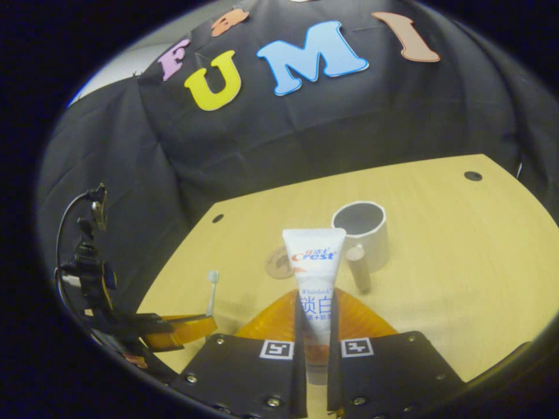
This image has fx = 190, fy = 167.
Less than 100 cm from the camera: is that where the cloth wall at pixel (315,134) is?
Yes.
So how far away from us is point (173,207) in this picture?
96.8 cm.
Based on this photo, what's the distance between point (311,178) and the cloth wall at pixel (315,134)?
20.8 cm.
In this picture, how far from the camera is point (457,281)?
15.0 cm.
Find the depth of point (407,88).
36.6 cm.
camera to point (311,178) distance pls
75.5 cm.
